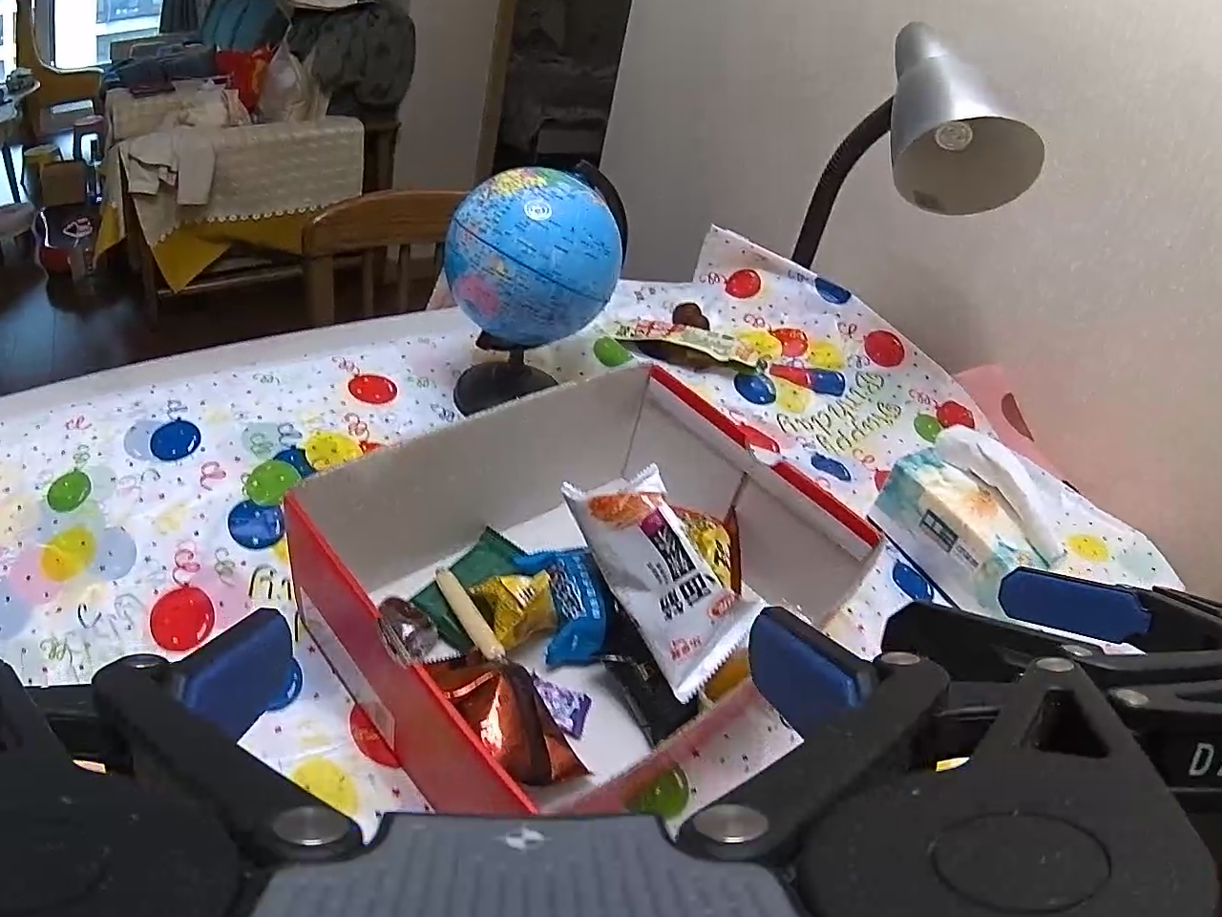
blue globe in view: YES
red box position in the image: (356, 620)
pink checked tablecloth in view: NO
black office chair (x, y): No black office chair visible
wooden chair pixel: (375, 237)
